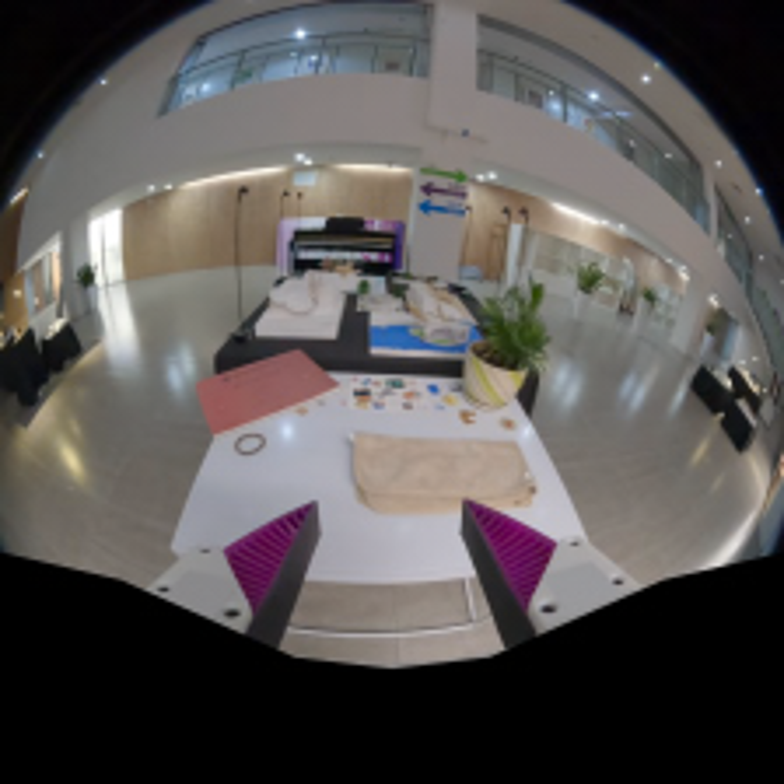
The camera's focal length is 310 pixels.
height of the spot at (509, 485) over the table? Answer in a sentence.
It's 2.2 cm up.
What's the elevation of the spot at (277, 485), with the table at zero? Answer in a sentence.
It's 0.0 cm up.
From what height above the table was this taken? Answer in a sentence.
The camera is at 49.1 cm.
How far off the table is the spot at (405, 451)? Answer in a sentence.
It's 1.7 cm up.
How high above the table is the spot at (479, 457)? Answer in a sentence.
Its height is 2.0 cm.
